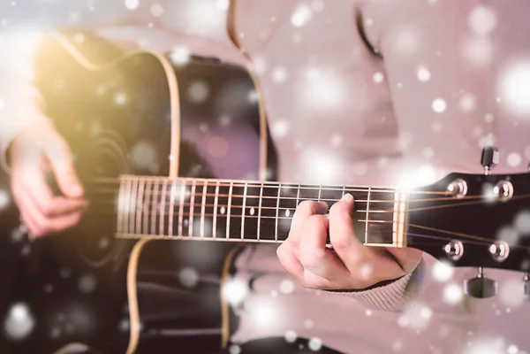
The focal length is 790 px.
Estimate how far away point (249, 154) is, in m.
0.748
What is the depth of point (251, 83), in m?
0.764
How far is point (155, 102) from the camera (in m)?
0.743
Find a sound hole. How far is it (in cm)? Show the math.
Position in the image: (100, 199)
Opposite edges: (94, 265), (107, 134)
Size in the image = √((107 - 94)² + (265 - 134)²) = 132 px
Actual size ≈ 12.6 cm
Distance from the camera = focal length × actual size / size in the image = 790 × 12.6 / 132 = 75.4 cm
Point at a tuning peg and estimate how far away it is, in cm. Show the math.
Position in the image: (480, 286)
Opposite edges: (464, 285), (496, 287)
Size in the image = √((496 - 464)² + (287 - 285)²) = 32 px
Actual size ≈ 2.2 cm
Distance from the camera = focal length × actual size / size in the image = 790 × 2.2 / 32 = 54.3 cm
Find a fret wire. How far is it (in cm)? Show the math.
Position in the image: (277, 211)
Opposite edges: (276, 240), (280, 183)
Size in the image = √((280 - 276)² + (240 - 183)²) = 57 px
Actual size ≈ 4.5 cm
Distance from the camera = focal length × actual size / size in the image = 790 × 4.5 / 57 = 62.4 cm
